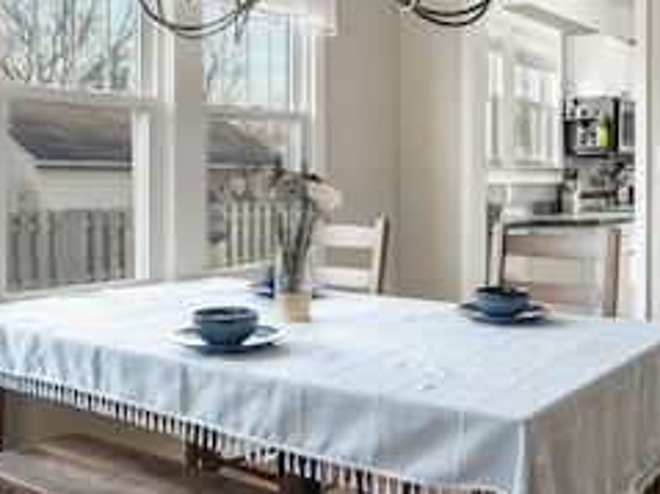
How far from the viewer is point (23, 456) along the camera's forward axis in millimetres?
2178

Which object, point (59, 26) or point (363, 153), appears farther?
point (363, 153)

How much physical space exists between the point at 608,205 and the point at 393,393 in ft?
18.5

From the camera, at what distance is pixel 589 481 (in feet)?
5.29

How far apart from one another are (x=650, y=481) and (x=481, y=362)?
1.75 feet

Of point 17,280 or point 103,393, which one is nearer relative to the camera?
point 103,393

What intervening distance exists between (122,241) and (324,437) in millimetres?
1641

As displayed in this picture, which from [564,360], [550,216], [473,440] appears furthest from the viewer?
[550,216]

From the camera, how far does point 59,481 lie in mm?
2013

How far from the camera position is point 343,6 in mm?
3899

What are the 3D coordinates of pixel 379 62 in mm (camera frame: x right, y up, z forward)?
(260, 958, 4168)

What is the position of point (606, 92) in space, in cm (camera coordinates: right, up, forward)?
(219, 123, 634)

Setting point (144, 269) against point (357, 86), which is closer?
point (144, 269)

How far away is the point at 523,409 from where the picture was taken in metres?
1.46

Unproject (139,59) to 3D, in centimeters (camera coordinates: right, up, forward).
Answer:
(-69, 69, 301)

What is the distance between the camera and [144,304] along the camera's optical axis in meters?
2.59

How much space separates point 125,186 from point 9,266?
1.75 ft

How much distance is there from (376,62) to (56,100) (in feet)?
6.09

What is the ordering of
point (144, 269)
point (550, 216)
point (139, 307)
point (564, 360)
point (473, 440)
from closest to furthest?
point (473, 440), point (564, 360), point (139, 307), point (144, 269), point (550, 216)

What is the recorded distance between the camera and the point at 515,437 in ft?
4.63

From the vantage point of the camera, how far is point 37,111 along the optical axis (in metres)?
2.74

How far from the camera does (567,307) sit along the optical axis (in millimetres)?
2687

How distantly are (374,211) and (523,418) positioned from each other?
280cm
